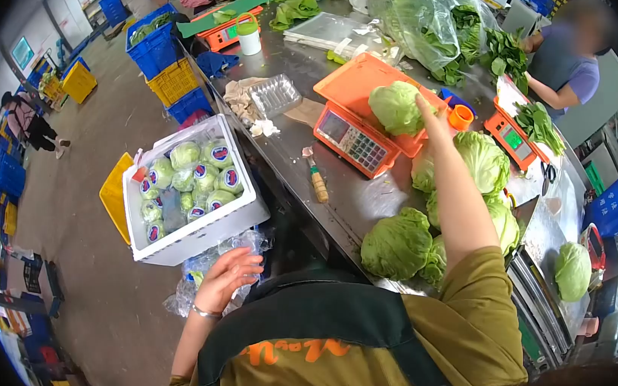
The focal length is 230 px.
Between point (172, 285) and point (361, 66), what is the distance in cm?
167.0

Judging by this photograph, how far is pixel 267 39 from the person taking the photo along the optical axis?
0.857 meters

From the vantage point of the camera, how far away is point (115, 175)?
3.861 feet

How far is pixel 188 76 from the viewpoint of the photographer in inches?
51.09

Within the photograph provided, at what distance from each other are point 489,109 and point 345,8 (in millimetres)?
929

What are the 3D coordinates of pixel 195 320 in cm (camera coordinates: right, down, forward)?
(-19.4, 21.6, 31.7)

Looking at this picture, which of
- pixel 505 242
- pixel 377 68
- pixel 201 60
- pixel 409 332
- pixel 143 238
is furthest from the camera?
pixel 143 238

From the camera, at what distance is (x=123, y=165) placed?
1.214 m

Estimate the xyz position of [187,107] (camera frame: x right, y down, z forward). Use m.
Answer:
(-0.918, -0.631, 1.477)

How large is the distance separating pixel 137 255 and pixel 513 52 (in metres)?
1.656

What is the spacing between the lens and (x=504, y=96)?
1.784ft

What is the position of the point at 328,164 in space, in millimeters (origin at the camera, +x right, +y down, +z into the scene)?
(52, -76, 606)

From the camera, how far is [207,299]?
13.05 inches

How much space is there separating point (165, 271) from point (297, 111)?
1559mm

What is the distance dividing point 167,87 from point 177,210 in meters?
0.949

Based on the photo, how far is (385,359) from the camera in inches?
7.27

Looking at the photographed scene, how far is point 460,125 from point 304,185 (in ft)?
1.759

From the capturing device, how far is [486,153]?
1.297ft

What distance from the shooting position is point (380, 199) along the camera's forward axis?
1.872ft

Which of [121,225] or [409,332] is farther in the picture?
[121,225]

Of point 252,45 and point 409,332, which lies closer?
point 409,332

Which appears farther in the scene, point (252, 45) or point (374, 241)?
point (252, 45)

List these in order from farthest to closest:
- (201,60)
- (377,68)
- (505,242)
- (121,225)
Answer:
(121,225)
(201,60)
(377,68)
(505,242)
